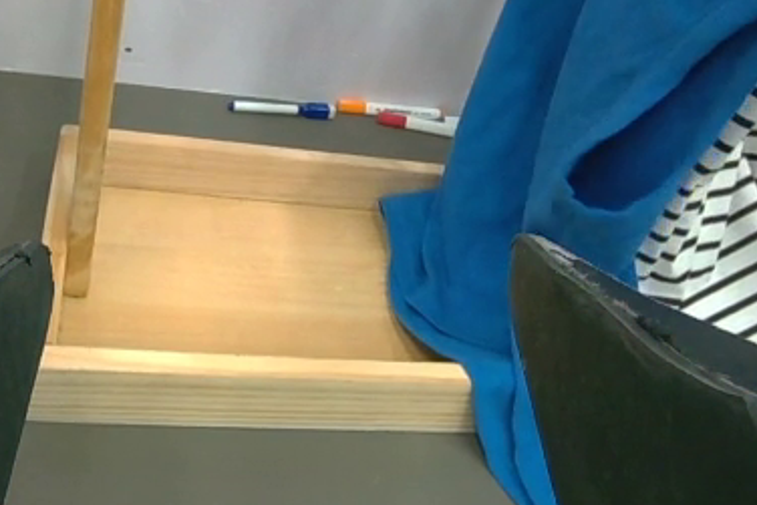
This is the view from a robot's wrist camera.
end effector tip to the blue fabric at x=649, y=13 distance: 31 centimeters.
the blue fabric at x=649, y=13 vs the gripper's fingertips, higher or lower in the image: Higher.
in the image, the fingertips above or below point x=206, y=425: Above.
